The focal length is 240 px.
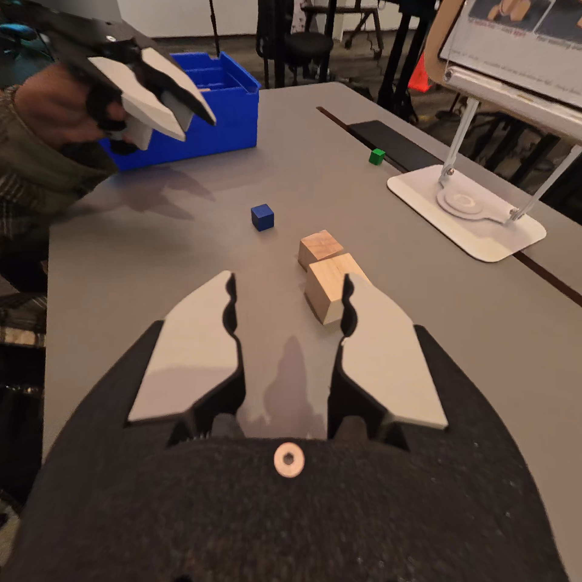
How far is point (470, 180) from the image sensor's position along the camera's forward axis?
0.462 meters

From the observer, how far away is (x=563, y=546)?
182mm

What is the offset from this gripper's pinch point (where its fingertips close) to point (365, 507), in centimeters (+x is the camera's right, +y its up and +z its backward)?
(1.3, -4.7, 10.1)

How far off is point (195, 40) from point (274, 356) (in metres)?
5.221

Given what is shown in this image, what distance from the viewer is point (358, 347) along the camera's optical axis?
0.080 meters

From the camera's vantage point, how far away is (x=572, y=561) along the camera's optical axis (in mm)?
177

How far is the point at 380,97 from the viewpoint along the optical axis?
90.09 inches

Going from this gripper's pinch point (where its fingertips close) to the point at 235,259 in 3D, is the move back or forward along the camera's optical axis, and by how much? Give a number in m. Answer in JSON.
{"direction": "forward", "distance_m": 0.183}

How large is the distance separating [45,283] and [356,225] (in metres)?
0.574

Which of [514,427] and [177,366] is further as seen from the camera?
[514,427]

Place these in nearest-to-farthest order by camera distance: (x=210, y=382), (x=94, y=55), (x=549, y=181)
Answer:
1. (x=210, y=382)
2. (x=94, y=55)
3. (x=549, y=181)

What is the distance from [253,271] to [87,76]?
232 mm

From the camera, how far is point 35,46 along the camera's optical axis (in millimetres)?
1587

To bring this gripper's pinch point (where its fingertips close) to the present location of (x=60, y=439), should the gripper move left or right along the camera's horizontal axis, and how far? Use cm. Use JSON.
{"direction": "left", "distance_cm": 5.2}

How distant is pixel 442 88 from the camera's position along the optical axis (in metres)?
3.084

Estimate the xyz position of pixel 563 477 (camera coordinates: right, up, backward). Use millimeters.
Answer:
(230, -158, -206)

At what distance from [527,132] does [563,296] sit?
2.999 m

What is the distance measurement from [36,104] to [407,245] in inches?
18.15

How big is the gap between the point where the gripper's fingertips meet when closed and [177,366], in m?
0.085

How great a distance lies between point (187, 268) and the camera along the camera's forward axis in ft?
1.029

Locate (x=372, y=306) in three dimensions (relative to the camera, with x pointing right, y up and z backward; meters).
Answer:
(0.033, -0.006, -0.100)

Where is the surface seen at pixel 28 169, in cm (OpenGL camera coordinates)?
(-29.9, 13.8, -27.8)

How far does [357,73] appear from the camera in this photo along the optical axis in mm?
3218

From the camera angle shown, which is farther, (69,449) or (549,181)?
(549,181)

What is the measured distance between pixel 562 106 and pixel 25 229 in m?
0.659

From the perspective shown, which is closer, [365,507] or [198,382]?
[365,507]

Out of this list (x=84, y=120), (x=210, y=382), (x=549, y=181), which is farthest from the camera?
(x=549, y=181)
